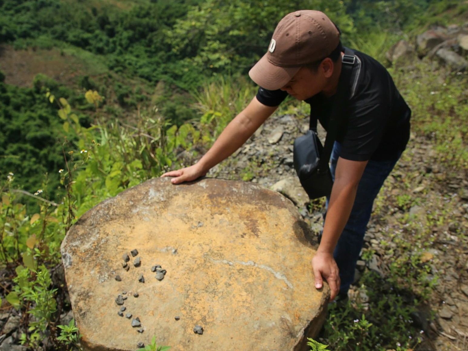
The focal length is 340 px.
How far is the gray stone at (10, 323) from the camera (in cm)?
216.8
